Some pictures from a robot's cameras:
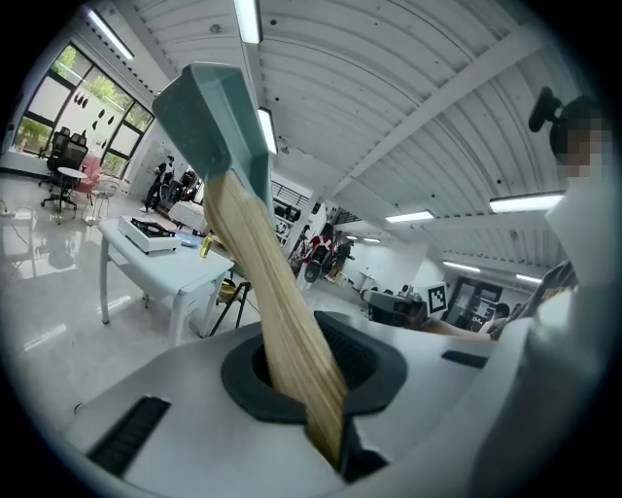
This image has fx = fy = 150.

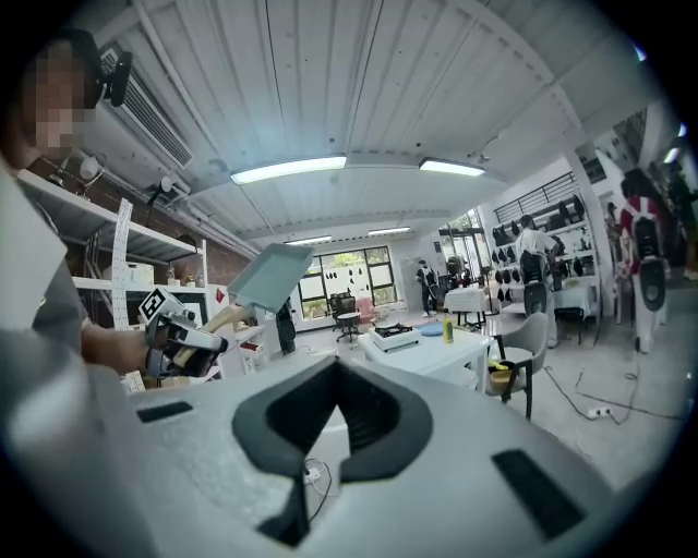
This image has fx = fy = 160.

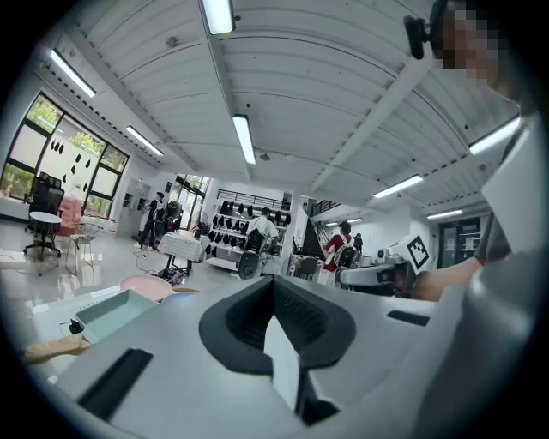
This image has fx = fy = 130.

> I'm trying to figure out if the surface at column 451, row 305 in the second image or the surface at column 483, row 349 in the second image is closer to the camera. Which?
surface at column 483, row 349 in the second image
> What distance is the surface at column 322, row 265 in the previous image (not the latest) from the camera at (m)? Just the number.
5.11
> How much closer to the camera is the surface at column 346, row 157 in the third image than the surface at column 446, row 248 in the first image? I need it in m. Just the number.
1.67
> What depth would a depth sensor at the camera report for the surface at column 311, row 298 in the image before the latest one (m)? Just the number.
5.04
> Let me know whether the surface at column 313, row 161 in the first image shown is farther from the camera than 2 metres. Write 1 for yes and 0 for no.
1
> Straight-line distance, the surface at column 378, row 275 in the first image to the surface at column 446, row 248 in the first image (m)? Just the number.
2.64
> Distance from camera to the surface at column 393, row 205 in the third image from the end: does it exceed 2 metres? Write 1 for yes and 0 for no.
1
